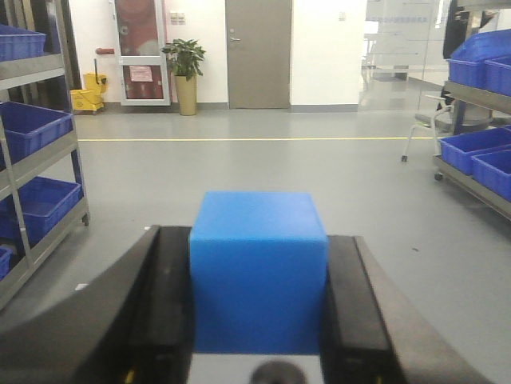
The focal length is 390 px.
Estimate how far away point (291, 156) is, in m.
3.460
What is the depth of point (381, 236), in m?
2.140
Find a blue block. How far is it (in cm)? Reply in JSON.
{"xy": [259, 243], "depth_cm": 8.9}
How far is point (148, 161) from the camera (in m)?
3.376
